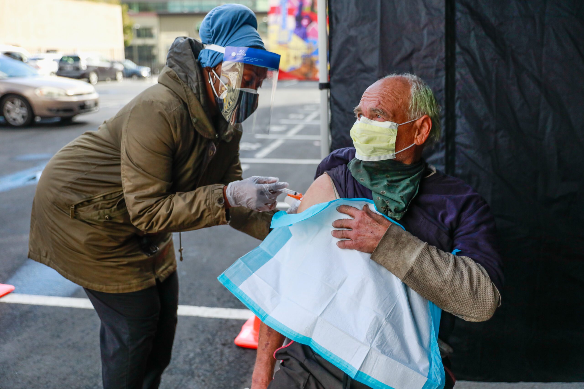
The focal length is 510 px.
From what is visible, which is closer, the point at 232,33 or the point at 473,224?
the point at 473,224

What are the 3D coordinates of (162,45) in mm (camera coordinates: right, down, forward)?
(-14543, -16802, 57125)

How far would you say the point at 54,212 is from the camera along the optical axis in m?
2.19

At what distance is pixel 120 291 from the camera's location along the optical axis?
218cm

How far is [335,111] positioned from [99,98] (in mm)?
16556

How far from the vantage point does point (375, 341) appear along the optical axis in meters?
1.51

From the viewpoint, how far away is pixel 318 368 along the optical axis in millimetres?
1643

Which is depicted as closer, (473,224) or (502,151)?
(473,224)

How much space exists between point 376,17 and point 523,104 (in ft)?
2.75

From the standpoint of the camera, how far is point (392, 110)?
174 centimetres

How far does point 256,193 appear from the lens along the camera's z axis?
199 centimetres

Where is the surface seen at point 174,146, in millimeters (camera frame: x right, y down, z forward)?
(-466, -192, 2020)

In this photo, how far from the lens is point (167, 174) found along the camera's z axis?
1982mm

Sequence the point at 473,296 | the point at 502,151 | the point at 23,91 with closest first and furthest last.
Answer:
the point at 473,296 → the point at 502,151 → the point at 23,91

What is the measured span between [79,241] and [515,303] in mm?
2186

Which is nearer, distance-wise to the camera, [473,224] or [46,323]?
[473,224]

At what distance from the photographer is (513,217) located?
260 centimetres

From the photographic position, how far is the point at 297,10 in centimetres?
2561

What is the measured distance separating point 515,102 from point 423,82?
0.92 metres

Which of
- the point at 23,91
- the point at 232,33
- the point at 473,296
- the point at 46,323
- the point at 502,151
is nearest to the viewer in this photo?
the point at 473,296

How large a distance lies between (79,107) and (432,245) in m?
11.5

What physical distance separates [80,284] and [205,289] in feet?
6.54

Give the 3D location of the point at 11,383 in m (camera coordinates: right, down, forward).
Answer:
(-1.59, 1.08, 2.89)
